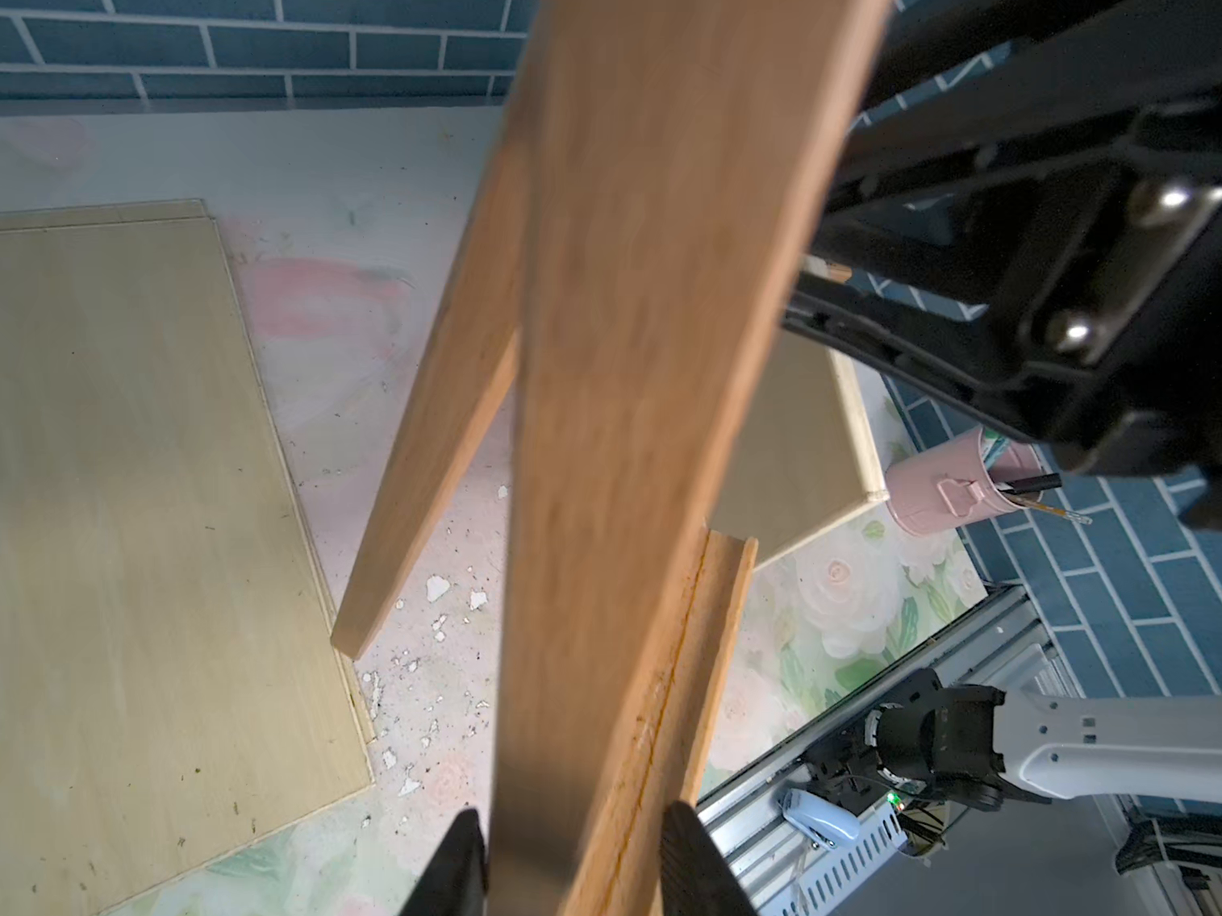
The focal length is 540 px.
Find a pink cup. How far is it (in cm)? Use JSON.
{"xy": [940, 497], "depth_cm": 60.8}
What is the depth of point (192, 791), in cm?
36.1
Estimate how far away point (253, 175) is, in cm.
49.1
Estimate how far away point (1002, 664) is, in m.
0.656
